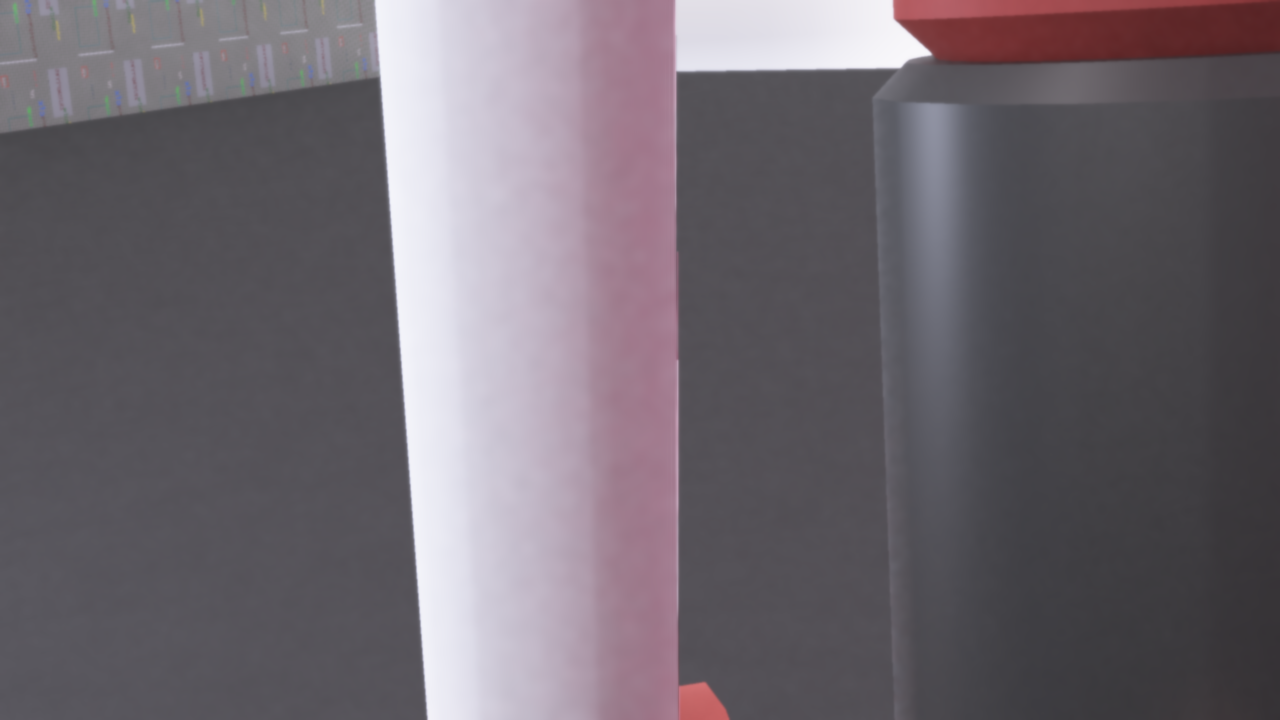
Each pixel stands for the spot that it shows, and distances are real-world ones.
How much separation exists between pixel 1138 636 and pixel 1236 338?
2.0cm

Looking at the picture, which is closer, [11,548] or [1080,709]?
[1080,709]

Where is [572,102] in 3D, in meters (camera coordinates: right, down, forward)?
(-0.013, -0.051, 0.347)

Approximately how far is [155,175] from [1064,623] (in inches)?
136.58

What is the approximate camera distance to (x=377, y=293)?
81.73 inches

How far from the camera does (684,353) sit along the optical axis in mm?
1681

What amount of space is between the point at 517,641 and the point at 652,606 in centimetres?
3.3

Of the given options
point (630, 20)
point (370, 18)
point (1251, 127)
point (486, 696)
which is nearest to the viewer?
point (1251, 127)

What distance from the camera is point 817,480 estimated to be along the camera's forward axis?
1.267 m

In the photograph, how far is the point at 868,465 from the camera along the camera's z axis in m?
1.295

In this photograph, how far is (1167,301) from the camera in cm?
10.3

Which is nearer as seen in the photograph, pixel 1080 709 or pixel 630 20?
pixel 1080 709

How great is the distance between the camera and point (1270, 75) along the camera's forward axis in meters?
0.100

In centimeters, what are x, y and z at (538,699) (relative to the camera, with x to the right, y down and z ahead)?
(-2.3, 7.8, 40.1)

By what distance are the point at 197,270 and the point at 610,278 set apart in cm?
203.0

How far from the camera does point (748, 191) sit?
8.940 feet

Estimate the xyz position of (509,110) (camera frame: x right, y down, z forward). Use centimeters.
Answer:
(-2.6, -4.9, 34.6)

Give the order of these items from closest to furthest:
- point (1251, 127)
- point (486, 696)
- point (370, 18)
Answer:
point (1251, 127) → point (486, 696) → point (370, 18)

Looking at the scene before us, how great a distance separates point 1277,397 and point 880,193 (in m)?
0.032

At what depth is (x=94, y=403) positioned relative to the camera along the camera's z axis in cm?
162.4

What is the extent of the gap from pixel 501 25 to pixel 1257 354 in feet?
0.833

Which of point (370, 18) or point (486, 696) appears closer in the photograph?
point (486, 696)

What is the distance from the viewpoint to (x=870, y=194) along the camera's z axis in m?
2.619
